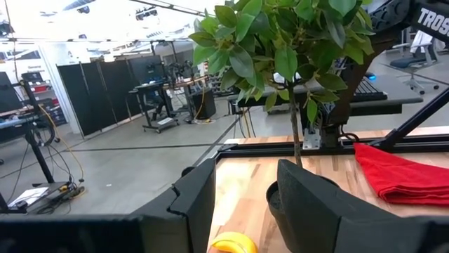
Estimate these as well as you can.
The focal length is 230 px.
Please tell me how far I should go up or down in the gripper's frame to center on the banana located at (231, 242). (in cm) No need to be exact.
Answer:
30 cm down.
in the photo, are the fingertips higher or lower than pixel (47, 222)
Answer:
Higher.
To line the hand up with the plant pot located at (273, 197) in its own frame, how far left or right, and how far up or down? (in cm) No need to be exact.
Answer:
8 cm right; 22 cm down.
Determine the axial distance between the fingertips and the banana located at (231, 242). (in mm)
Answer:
About 246 mm.
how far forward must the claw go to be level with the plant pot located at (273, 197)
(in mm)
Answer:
About 276 mm.
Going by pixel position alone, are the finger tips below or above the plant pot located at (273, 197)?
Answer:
Above.
